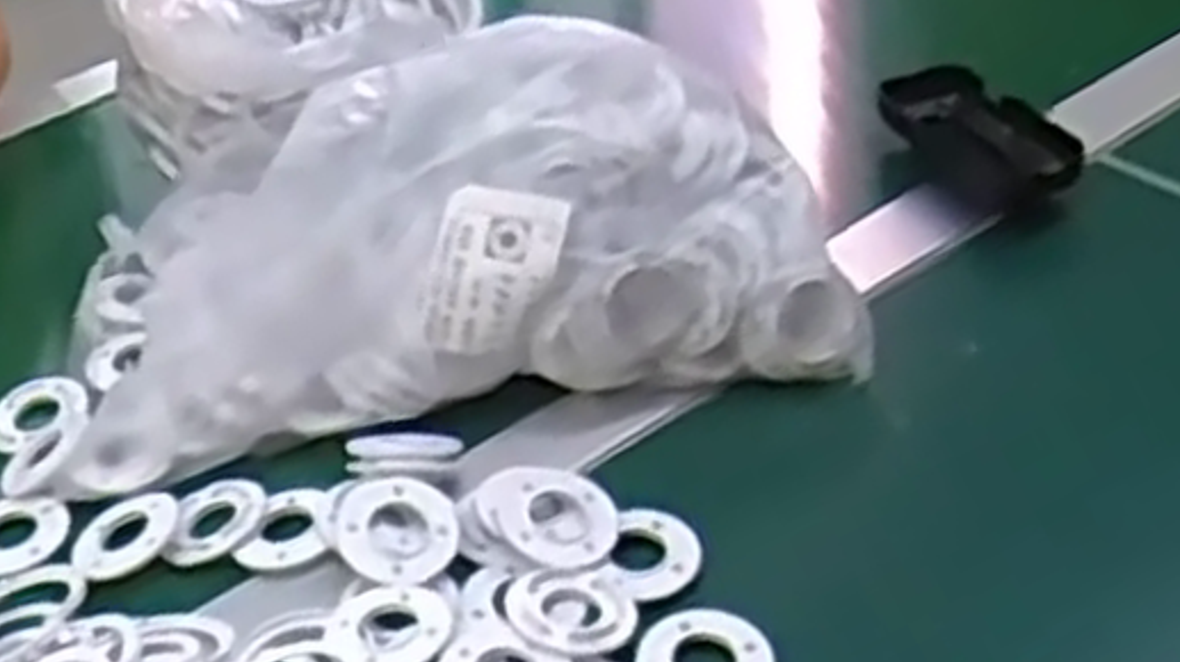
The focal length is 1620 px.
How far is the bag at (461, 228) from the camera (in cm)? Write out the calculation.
Edges: (49, 479), (872, 347)
True size ≈ 34.1 cm
Size in pixels = sqrt((872 - 49)^2 + (479 - 347)^2) = 834 px
Depth = focal length * true size / size in pixels = 1620 * 34.1 / 834 = 66.2 cm
